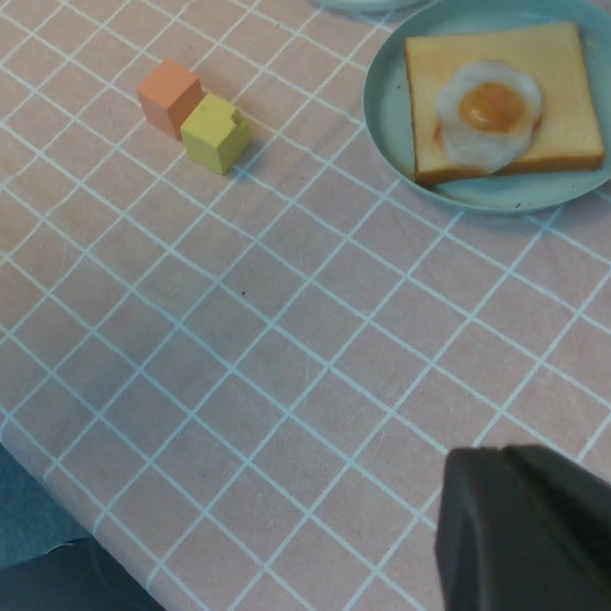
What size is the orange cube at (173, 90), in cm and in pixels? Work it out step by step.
True size ≈ 4.8 cm
Edge pixels: (152, 125), (187, 70)
Apparent size = √((187 - 152)² + (125 - 70)²) = 65 px
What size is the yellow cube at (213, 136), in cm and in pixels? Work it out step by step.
True size ≈ 4.8 cm
Edge pixels: (195, 160), (236, 108)
Apparent size = √((236 - 195)² + (160 - 108)²) = 66 px
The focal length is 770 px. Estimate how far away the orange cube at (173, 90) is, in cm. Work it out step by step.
Distance = focal length · true size / apparent size = 770 · 4.8 / 65 = 56.9 cm
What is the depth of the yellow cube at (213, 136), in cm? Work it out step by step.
Distance = focal length · true size / apparent size = 770 · 4.8 / 66 = 56.0 cm
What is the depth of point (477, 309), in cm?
48.7
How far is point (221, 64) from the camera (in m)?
0.614
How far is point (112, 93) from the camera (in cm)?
62.6
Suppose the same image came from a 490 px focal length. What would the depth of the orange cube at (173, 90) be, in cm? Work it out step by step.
Distance = focal length · true size / apparent size = 490 · 4.8 / 65 = 36.2 cm
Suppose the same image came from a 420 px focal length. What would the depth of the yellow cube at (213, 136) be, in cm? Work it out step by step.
Distance = focal length · true size / apparent size = 420 · 4.8 / 66 = 30.5 cm
